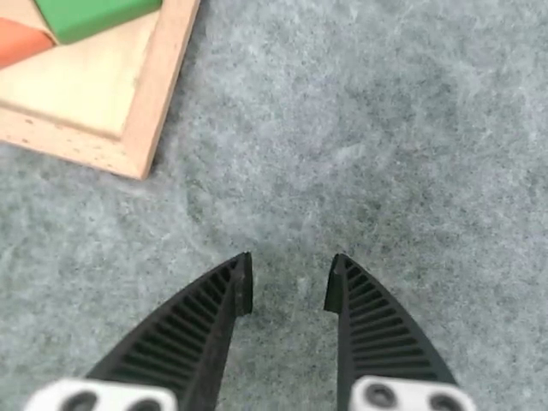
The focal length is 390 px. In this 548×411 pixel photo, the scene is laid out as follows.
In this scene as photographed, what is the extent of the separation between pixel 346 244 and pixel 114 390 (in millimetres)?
90

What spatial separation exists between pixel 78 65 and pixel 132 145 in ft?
0.106

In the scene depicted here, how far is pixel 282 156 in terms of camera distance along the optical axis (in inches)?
5.40

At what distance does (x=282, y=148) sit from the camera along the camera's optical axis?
0.137 metres

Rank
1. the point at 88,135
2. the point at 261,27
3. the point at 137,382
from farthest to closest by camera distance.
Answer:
the point at 261,27 → the point at 88,135 → the point at 137,382

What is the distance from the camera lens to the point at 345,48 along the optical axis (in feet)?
0.475

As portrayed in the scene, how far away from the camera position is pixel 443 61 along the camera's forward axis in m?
0.151

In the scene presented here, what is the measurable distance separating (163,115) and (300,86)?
5.0 centimetres

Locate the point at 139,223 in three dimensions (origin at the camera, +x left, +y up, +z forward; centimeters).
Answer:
(4.3, -0.7, 12.5)

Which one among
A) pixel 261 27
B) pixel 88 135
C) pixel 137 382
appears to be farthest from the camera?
pixel 261 27

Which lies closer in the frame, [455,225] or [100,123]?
[100,123]

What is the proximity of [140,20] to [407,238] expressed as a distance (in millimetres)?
120

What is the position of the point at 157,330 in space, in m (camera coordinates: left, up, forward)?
(0.026, -0.029, 0.088)

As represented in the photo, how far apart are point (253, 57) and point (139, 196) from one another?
0.206 feet

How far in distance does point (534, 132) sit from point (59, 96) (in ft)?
0.575

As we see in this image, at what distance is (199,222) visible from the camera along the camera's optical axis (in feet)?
0.424

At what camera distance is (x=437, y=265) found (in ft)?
0.477

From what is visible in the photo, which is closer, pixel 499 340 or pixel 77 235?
pixel 77 235

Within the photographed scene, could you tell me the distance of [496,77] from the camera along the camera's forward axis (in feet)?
0.507

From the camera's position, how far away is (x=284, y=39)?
0.141 m

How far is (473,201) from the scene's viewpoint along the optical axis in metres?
0.150

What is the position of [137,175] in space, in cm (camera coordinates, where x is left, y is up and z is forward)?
(4.1, 0.8, 11.9)

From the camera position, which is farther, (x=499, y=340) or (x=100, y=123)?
(x=499, y=340)
